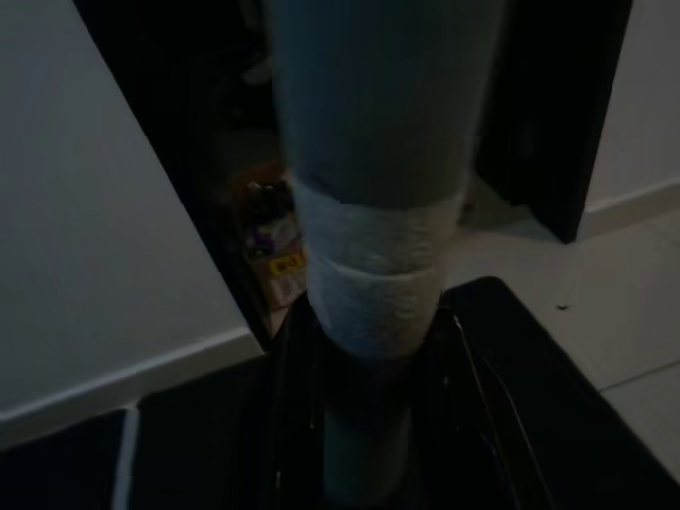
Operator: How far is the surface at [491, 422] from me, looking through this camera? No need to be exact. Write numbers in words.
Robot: Six centimetres.
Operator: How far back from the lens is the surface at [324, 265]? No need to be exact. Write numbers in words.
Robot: Six centimetres.
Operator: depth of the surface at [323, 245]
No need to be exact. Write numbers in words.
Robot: Six centimetres.
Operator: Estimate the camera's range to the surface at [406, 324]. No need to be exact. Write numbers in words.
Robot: Seven centimetres.
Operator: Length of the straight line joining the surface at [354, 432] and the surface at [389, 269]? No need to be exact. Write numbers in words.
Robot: Four centimetres.
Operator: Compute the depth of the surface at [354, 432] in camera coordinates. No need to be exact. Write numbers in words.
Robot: Nine centimetres.
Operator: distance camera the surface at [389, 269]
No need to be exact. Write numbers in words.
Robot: Six centimetres.
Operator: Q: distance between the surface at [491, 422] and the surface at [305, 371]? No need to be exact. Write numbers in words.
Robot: Three centimetres.
